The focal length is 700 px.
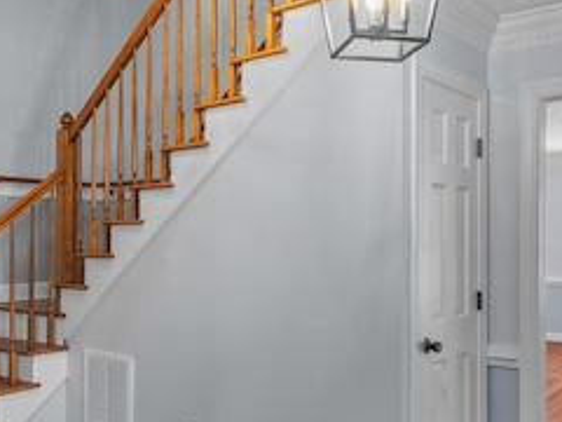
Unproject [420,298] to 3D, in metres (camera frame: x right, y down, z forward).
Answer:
(0.57, 0.36, 2.84)

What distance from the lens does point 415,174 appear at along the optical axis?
9.18 ft

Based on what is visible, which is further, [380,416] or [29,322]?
[29,322]

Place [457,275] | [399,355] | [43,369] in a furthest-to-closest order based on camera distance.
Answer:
[43,369] → [457,275] → [399,355]

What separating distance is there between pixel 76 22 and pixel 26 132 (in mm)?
988

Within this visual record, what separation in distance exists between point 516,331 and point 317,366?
42.4 inches

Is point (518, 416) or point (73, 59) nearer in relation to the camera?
point (518, 416)

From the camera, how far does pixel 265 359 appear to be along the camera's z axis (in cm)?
312

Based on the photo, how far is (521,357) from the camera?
11.0 ft

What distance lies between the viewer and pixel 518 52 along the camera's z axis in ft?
11.3

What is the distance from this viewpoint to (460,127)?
10.7ft

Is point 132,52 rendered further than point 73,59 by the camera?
No

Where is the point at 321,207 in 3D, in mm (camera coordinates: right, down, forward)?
(173, -10, 2983)

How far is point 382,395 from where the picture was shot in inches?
109

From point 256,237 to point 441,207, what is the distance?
834mm

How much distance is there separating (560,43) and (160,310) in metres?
2.34

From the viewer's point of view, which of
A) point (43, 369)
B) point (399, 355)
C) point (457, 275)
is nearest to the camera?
point (399, 355)

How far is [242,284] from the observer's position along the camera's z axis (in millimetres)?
3215

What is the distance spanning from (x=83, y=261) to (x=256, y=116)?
161cm

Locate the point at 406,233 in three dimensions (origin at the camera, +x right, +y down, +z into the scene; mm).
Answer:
(492, 92, 2752)

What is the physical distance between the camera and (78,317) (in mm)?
3974

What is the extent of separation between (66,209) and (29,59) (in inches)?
58.9

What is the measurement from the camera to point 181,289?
137 inches
